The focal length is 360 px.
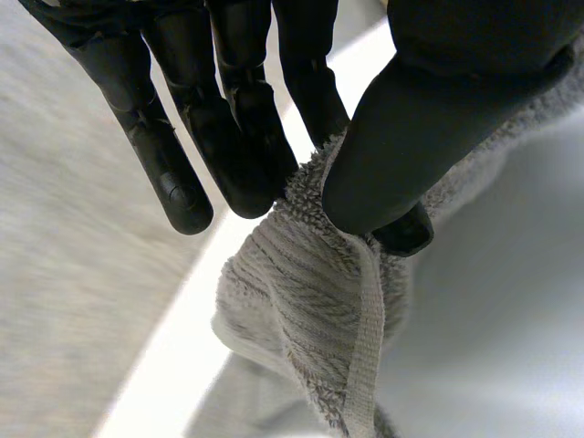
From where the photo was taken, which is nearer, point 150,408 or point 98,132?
point 150,408

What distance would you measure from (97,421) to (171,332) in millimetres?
178

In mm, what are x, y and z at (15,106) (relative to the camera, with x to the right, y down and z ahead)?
(-452, -189, 578)

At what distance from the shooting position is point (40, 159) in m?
0.588

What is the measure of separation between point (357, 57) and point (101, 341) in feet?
2.499

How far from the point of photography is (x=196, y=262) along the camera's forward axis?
0.725m

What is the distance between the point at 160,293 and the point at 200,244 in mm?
125

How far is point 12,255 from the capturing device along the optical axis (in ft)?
1.795

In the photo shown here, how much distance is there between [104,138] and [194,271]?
301 millimetres

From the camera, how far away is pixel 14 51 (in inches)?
23.13

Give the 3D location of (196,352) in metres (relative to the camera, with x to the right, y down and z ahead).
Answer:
(-0.140, 0.190, 0.519)

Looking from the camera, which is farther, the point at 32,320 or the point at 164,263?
the point at 164,263

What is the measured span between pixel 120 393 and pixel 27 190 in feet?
1.217

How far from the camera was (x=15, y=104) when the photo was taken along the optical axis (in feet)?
1.896

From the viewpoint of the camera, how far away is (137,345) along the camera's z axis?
25.00 inches

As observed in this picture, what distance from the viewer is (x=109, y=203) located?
642mm

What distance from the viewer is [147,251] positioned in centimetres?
67.1

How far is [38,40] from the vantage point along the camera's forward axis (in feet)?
2.005

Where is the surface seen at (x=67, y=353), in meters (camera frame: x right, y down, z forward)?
(-0.362, 0.212, 0.571)

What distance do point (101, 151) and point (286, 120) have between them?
440 mm
